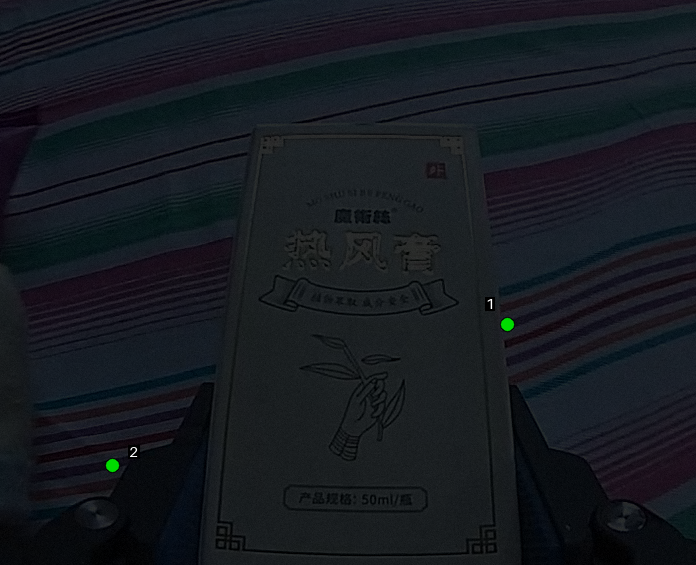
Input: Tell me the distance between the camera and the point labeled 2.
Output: 14.6 cm
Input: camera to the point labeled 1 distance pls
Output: 16.4 cm
